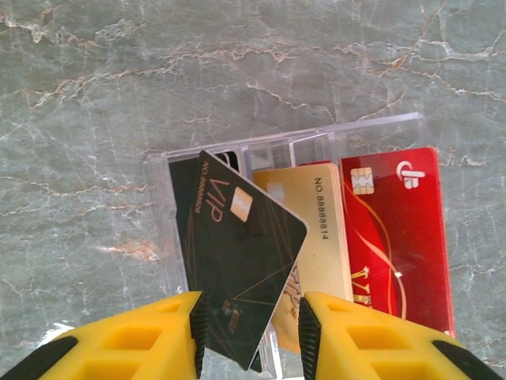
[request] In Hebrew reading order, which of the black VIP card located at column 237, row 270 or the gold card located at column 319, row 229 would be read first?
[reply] The gold card
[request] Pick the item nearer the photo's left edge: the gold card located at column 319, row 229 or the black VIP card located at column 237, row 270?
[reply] The black VIP card
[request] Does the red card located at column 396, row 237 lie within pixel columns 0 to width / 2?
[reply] No
